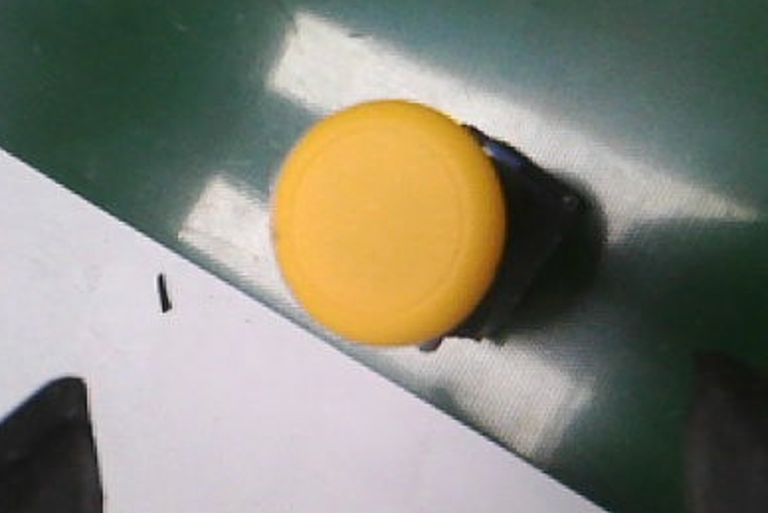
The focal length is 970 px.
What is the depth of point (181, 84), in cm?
25.0
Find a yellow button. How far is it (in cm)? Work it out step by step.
Location: (390, 212)
Endpoints: (389, 102), (389, 343)
Span in pixels = 343 − 102 = 241 px
Actual span ≈ 3.7 cm
Distance from the camera = focal length × actual span / span in pixels = 970 × 3.7 / 241 = 14.9 cm
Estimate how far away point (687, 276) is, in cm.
20.4
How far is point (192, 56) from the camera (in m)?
0.250
